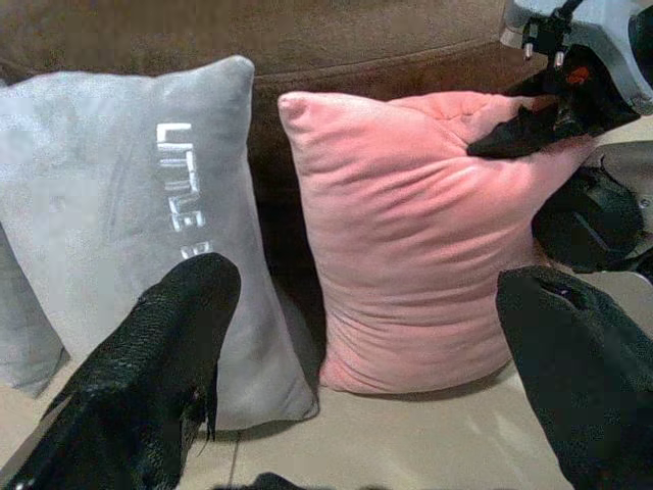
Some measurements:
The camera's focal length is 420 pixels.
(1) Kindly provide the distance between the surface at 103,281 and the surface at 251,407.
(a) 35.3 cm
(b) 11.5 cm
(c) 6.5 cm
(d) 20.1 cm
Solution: d
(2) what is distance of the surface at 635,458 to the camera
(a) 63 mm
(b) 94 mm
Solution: a
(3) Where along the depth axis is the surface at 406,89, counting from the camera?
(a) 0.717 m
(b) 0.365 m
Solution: b
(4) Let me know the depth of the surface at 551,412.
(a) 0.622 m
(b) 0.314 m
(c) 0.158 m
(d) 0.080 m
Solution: d
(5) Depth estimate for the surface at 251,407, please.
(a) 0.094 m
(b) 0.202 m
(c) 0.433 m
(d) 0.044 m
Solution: c
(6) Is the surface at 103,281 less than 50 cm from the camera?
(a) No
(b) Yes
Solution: b
